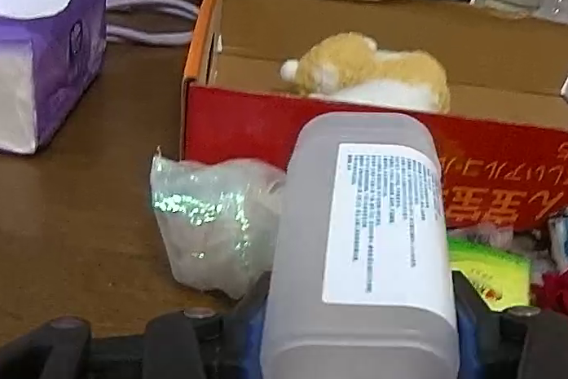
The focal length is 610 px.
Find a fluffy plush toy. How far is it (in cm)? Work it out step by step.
Location: (347, 68)
Edge pixels: (292, 59), (446, 80)
Size in the image = √((446 − 292)² + (80 − 59)²) = 155 px
Real size ≈ 10.1 cm
Depth = focal length × real size / size in the image = 610 × 10.1 / 155 = 39.7 cm
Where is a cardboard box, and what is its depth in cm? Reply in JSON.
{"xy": [505, 130], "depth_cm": 27.9}
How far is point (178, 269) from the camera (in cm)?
21.7
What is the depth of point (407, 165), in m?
0.149
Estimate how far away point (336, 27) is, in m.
0.474
